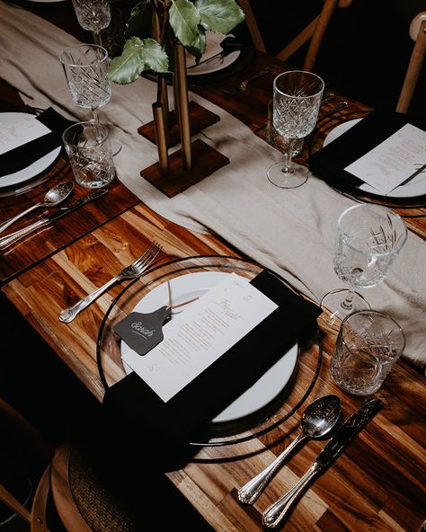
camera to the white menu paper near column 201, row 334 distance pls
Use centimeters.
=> 104.6 centimeters.
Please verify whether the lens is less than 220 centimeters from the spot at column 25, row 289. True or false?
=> True.
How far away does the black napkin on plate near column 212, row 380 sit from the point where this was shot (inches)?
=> 39.2 inches.
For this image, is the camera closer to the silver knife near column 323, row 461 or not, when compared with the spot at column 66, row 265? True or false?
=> True.
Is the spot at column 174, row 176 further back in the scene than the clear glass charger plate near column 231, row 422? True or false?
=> True.
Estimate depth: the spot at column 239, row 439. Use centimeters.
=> 95.7 centimeters.
